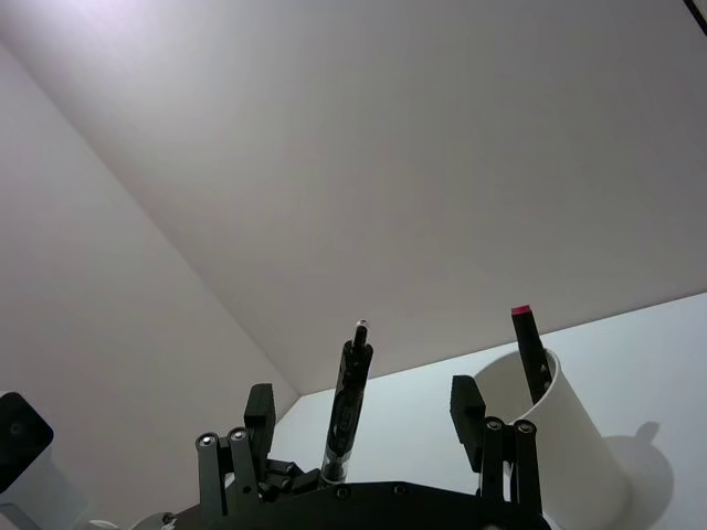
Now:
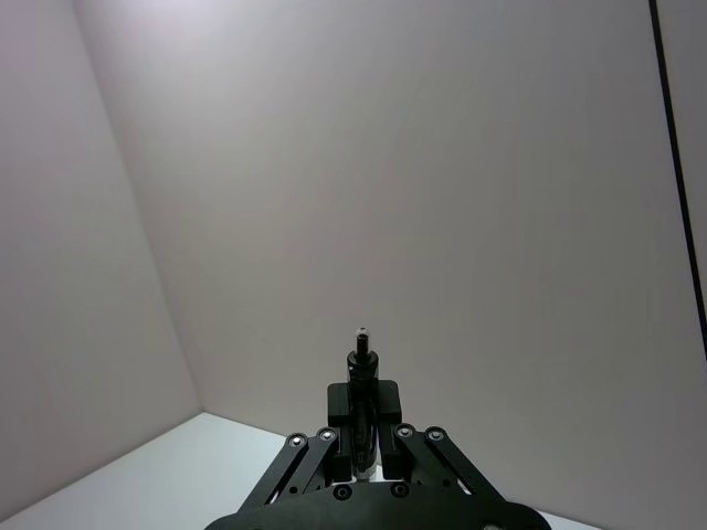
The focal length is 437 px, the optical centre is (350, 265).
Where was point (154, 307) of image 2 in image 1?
[217, 318]
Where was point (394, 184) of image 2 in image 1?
[371, 79]
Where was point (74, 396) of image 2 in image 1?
[183, 417]
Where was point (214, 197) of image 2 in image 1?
[225, 188]
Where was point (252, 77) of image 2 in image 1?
[211, 58]
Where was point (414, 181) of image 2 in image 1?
[386, 65]
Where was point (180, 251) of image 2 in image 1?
[218, 256]
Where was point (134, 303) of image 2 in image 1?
[198, 320]
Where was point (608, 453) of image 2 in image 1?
[667, 216]
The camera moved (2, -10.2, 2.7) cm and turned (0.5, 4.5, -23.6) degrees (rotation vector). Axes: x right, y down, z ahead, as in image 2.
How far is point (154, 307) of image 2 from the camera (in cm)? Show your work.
Same point in image 1: (217, 318)
Lens distortion: small
Without the rotation = (217, 318) rotated by (-0.5, -4.5, 23.6) degrees = (168, 257)
Shift in y = 257 - 307 = -50 px
Pixels from centre = 257 - 265 = -8 px
Depth = (focal length × move down - pixels from centre × move ahead) / shift = (437 × (-10.2) - (-8) × 2.7) / (-50) = (-4457.4 - (-21.6)) / (-50) = -4435.8 / (-50) = 88.7 cm
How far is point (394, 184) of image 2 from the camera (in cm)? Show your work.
Same point in image 1: (371, 79)
Lens distortion: small
Without the rotation = (371, 79) rotated by (-0.5, -4.5, 23.6) degrees = (409, 101)
Shift in y = 101 - 184 = -83 px
Pixels from centre = 101 - 265 = -164 px
Depth = (focal length × move down - pixels from centre × move ahead) / shift = (437 × (-10.2) - (-164) × 2.7) / (-83) = (-4457.4 - (-442.8)) / (-83) = -4014.6 / (-83) = 48.4 cm
